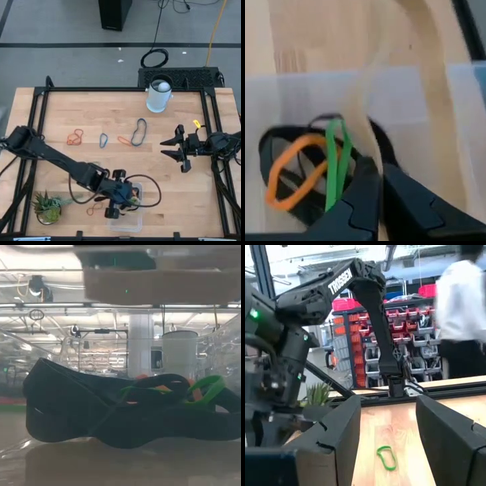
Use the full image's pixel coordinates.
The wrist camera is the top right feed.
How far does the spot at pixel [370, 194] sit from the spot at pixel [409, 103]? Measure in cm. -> 18.0 cm
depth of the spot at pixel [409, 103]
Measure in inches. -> 9.8 in
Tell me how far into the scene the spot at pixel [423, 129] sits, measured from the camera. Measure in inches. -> 9.6 in
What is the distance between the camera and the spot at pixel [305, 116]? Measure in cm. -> 22.9 cm
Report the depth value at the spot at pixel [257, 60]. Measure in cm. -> 23.6 cm
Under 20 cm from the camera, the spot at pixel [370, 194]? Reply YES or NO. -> YES
